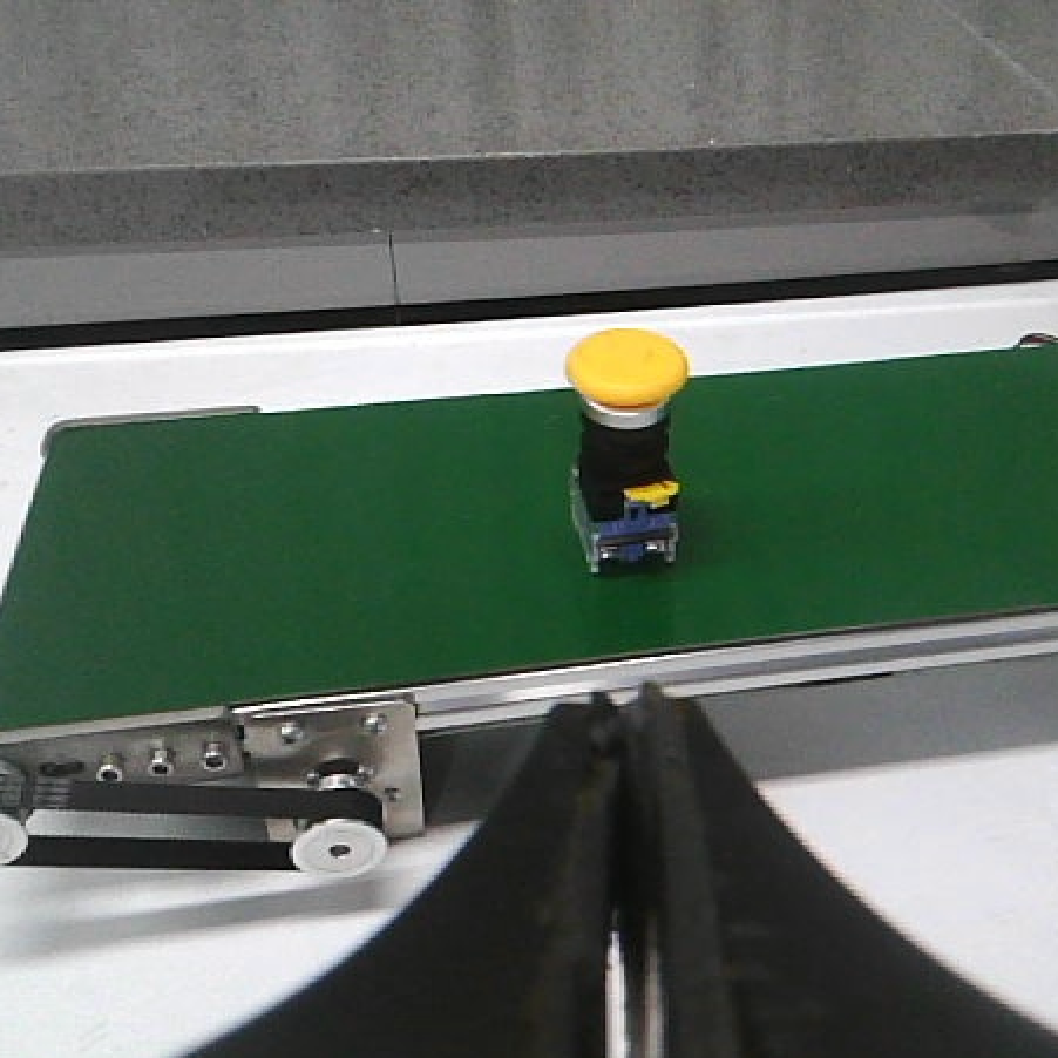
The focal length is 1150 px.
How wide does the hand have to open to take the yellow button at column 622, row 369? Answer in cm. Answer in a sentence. The yellow button at column 622, row 369 is roughly 4 cm across.
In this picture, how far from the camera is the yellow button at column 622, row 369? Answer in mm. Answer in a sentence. The yellow button at column 622, row 369 sits 346 mm from the camera.
